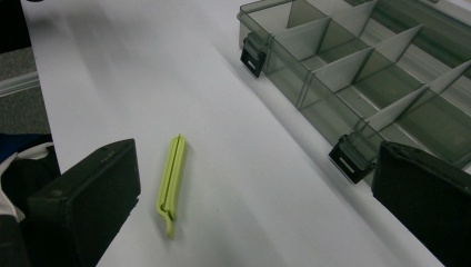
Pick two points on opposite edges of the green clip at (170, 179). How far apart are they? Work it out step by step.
Real size ≈ 5.6 cm
Edge pixels: (165, 220), (177, 136)
Size in the image = √((177 − 165)² + (220 − 136)²) = 85 px
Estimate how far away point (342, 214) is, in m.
0.154
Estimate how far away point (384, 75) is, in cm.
18.9
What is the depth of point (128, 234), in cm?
14.3
